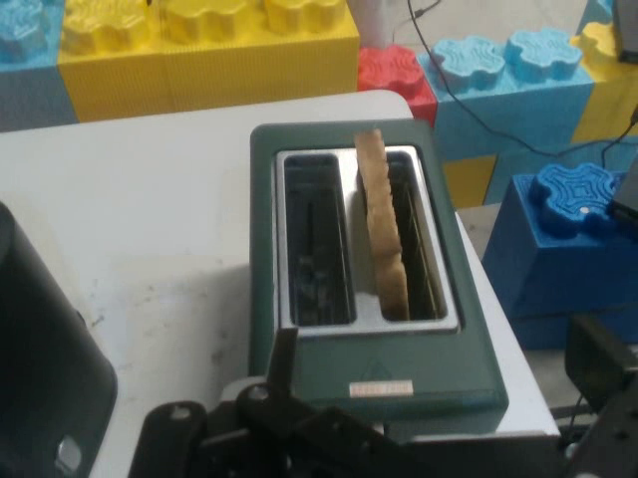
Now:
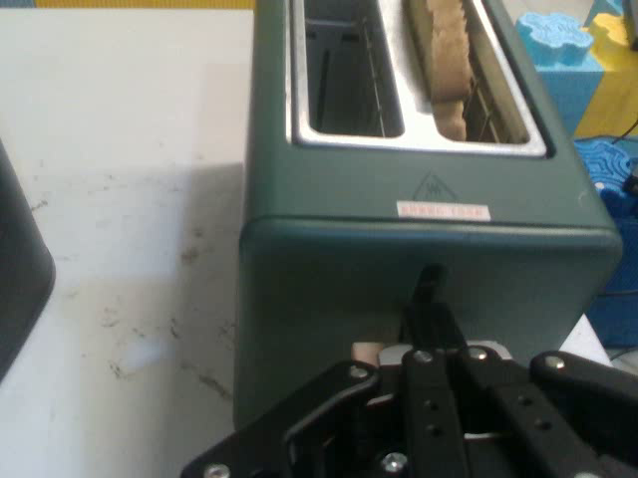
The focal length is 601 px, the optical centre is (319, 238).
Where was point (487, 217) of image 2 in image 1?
[411, 391]
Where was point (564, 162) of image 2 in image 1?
[471, 333]
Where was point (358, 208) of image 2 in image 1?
[323, 392]
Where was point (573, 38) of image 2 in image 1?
[562, 54]
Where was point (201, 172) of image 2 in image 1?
[222, 276]
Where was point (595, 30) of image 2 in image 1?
[584, 42]
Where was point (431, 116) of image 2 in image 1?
[377, 298]
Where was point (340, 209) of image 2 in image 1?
[311, 395]
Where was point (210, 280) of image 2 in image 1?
[235, 376]
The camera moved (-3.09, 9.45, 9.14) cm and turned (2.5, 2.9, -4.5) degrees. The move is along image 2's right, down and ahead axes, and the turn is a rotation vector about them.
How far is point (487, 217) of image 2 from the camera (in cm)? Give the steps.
Match in image 1: (411, 391)
Lens distortion: small
With the camera's turn undone = (411, 391) rotated by (-2.5, -2.9, 4.5) degrees = (368, 424)
Disparity in y = 424 - 217 = 207 px
Pixels from centre = 424 - 238 = 186 px
Depth = (focal length × move down - pixels from centre × move ahead) / disparity = (601 × 9.45 - 186 × 9.14) / 207 = (5679.45 - 1700.04) / 207 = 3979.41 / 207 = 19.2 cm
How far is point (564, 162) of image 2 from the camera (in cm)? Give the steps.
Match in image 1: (471, 333)
Lens distortion: small
With the camera's turn undone = (471, 333) rotated by (-2.5, -2.9, 4.5) degrees = (431, 369)
Disparity in y = 369 - 162 = 207 px
Pixels from centre = 369 - 238 = 131 px
Depth = (focal length × move down - pixels from centre × move ahead) / disparity = (601 × 9.45 - 131 × 9.14) / 207 = (5679.45 - 1197.34) / 207 = 4482.11 / 207 = 21.7 cm
